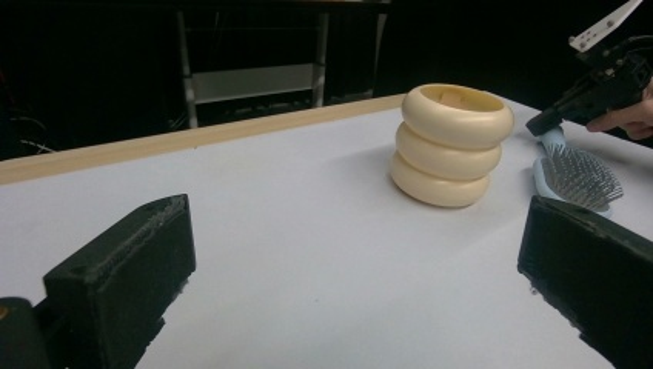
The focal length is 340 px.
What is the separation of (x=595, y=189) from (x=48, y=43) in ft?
5.169

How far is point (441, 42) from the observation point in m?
1.450

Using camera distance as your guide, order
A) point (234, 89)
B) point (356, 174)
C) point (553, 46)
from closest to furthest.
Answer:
point (356, 174), point (553, 46), point (234, 89)

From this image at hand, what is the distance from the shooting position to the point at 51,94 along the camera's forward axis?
4.082 ft

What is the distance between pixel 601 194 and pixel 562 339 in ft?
0.624

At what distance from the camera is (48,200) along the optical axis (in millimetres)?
292

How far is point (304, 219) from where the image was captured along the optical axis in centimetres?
30.1

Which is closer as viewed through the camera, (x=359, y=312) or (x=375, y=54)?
(x=359, y=312)

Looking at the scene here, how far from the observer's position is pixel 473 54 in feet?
4.624

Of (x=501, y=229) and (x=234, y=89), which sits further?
(x=234, y=89)

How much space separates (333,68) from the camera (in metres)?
2.320

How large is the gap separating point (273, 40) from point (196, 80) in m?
0.445

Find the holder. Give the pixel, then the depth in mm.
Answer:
(450,145), 292 mm

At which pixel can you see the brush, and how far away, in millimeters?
(578,177), 354 millimeters

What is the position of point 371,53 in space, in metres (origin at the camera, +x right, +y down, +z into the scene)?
(0.331, -0.963, 2.436)

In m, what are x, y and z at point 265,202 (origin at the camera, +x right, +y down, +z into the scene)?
(-0.058, 0.017, 0.317)

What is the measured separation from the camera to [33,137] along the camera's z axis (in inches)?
48.05

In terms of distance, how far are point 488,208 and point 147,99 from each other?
1364 millimetres

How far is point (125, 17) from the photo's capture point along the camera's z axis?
1.158m
